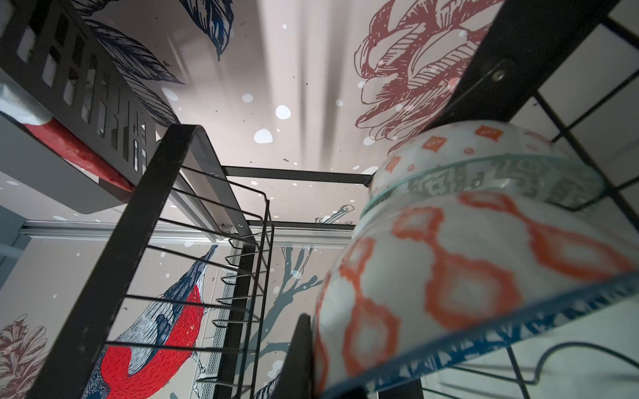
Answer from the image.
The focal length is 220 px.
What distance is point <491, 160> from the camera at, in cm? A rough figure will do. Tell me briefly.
Depth: 9 centimeters.

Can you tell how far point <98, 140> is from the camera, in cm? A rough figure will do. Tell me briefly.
Point <98, 140> sits about 17 centimeters away.

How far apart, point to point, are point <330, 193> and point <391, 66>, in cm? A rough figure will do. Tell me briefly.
28 centimeters

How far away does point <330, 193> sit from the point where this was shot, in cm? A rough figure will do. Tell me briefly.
Estimated at 50 centimeters.

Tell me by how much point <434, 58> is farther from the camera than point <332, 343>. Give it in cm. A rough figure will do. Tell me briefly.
I'd say 19 centimeters.

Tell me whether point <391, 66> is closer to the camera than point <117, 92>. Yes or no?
No.

